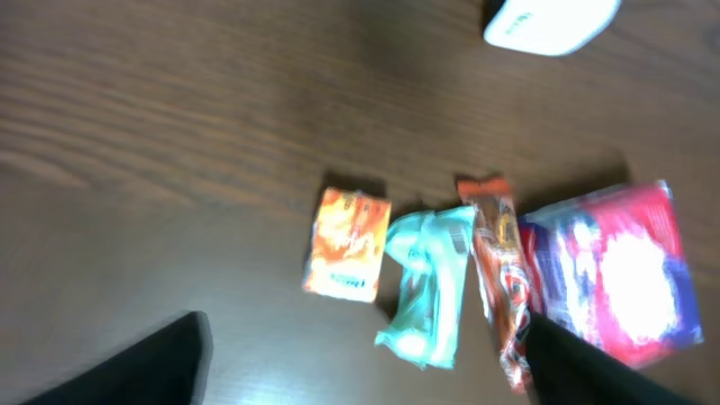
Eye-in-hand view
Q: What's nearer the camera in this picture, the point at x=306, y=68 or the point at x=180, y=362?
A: the point at x=180, y=362
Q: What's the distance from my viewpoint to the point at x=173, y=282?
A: about 26.6 cm
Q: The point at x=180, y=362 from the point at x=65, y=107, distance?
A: about 26.3 cm
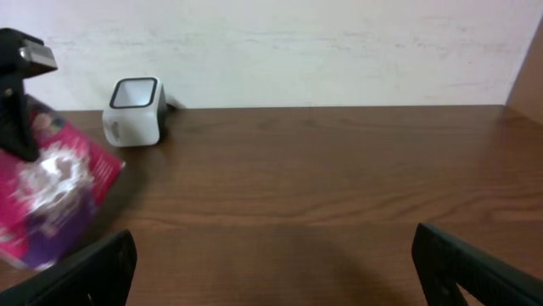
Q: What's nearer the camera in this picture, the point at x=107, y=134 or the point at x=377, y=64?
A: the point at x=107, y=134
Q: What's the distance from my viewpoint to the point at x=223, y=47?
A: about 54.9 cm
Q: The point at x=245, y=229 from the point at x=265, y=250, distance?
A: about 3.6 cm
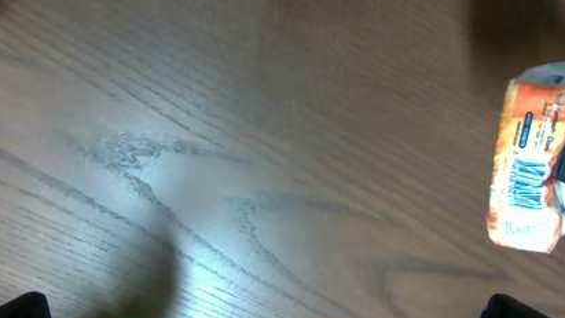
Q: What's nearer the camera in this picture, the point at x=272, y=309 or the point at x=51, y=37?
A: the point at x=51, y=37
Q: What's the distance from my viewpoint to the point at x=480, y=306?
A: about 35.3 cm
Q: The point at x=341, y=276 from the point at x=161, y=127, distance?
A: about 17.1 cm
